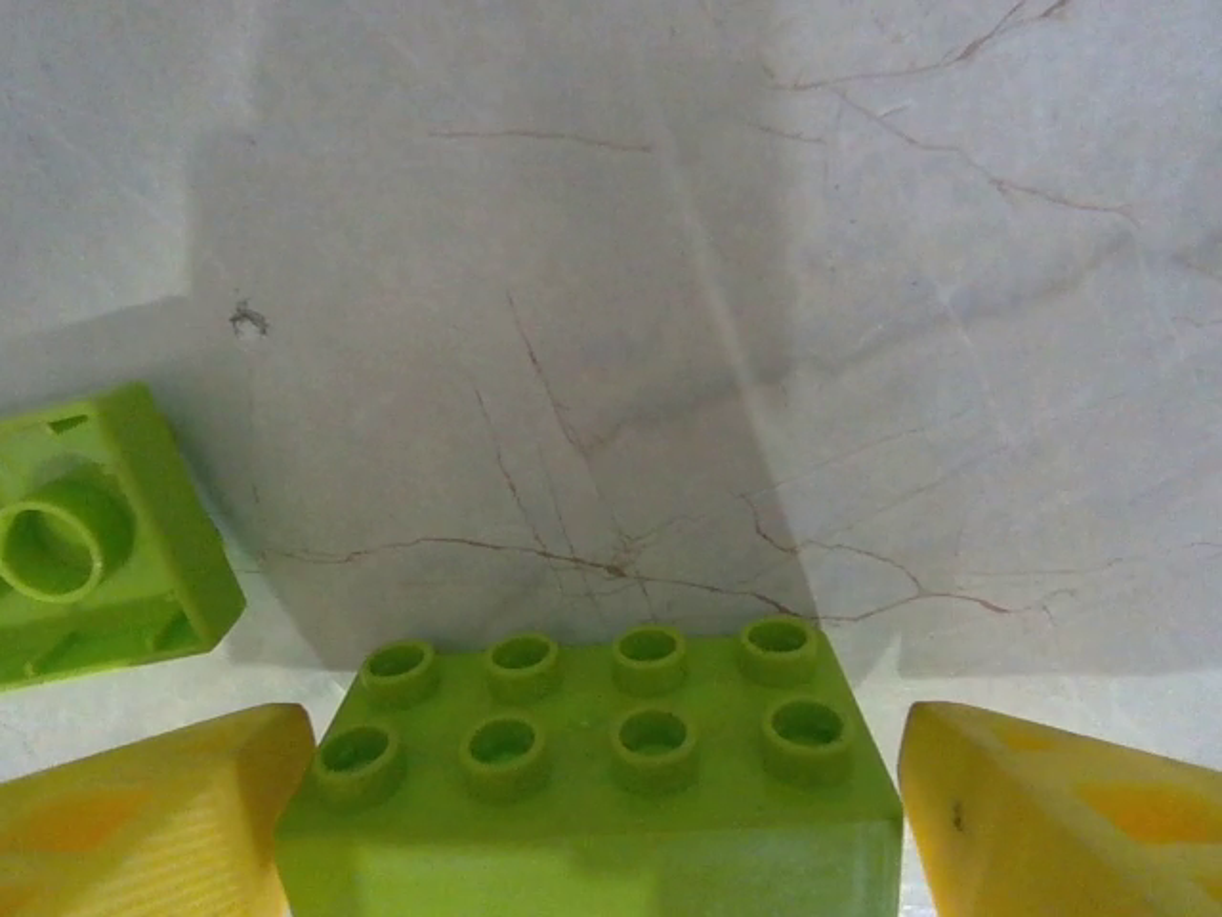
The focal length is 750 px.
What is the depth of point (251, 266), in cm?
8.6
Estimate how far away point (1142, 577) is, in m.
0.097
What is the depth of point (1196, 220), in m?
0.082
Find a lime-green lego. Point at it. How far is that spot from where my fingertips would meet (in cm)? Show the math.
Where the fingertips would meet: pixel (606, 744), depth ≈ 9.3 cm
Lime-green lego: pixel (655, 772), depth ≈ 7.5 cm
Ahead = object depth − fingertip depth = 7.5 − 9.3 = -1.8 cm
Right of the fingertips ≈ 0.5 cm
Down from the fingertips ≈ -0.4 cm
Total distance = √(ahead² + right² + down²) = √((-1.8)² + 0.5² + (-0.4)²) = 1.9 cm
